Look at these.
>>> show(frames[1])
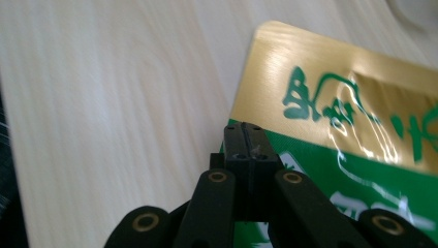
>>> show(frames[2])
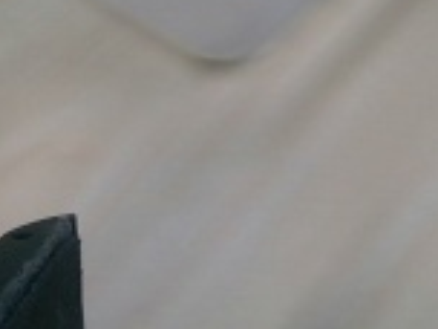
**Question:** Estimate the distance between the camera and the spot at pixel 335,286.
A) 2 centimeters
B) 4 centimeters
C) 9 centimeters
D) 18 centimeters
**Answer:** D) 18 centimeters

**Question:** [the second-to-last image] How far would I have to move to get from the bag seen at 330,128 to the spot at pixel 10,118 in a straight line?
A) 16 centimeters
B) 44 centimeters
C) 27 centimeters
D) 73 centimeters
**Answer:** A) 16 centimeters

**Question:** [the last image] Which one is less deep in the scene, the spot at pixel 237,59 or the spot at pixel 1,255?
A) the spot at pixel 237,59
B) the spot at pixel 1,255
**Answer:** B) the spot at pixel 1,255

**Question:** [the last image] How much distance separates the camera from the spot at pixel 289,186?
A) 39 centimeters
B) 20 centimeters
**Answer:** B) 20 centimeters

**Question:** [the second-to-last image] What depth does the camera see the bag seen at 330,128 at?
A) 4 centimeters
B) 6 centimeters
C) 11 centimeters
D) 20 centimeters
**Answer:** C) 11 centimeters

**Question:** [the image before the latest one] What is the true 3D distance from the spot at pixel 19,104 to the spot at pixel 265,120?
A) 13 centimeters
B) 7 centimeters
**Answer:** A) 13 centimeters

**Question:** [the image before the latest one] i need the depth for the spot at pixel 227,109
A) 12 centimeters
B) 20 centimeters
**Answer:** A) 12 centimeters

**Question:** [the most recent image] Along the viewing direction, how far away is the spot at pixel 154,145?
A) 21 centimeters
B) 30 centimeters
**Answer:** A) 21 centimeters

